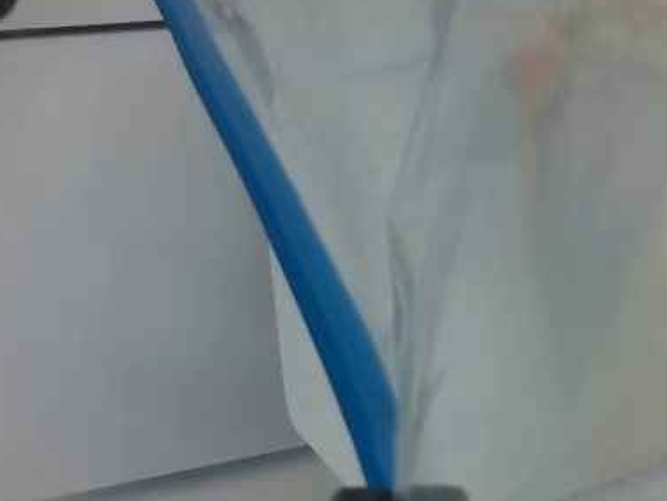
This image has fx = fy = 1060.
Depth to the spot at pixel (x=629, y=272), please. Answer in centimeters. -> Looks like 37.1 centimeters.
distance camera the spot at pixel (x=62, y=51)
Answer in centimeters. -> Its depth is about 76.7 centimeters.
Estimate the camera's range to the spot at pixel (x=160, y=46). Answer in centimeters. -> The depth is 78.5 centimeters.
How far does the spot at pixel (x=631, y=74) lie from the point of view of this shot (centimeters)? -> About 35.4 centimeters from the camera.
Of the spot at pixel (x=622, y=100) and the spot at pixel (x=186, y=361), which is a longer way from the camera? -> The spot at pixel (x=186, y=361) is more distant.
